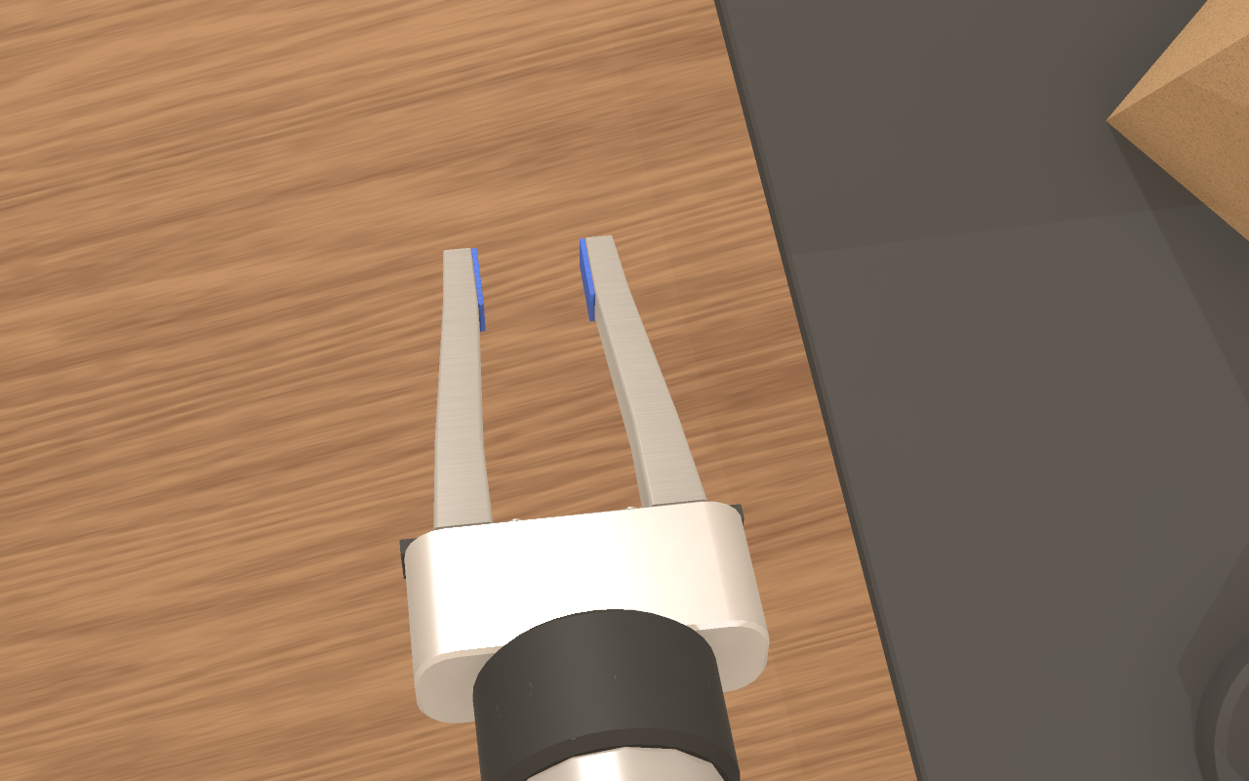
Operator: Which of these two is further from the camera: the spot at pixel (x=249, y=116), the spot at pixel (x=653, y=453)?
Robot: The spot at pixel (x=249, y=116).
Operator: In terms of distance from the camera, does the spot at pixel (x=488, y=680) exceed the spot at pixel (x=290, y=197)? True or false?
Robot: False.
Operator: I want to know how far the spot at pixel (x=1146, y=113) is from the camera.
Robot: 0.770 m.
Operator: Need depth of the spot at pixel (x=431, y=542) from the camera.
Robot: 0.530 m.
